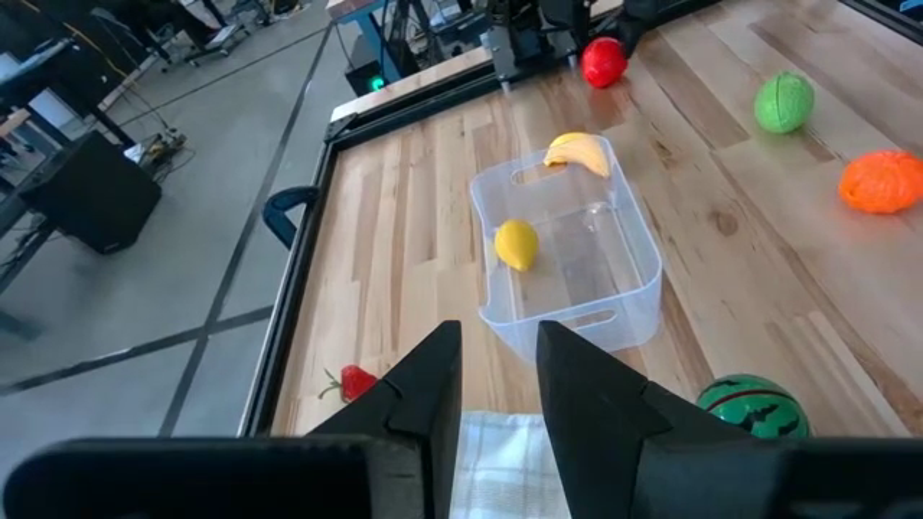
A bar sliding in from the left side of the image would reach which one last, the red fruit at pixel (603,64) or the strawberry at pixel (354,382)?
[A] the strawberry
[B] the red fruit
B
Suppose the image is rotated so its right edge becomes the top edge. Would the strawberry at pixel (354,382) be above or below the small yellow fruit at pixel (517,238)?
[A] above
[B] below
B
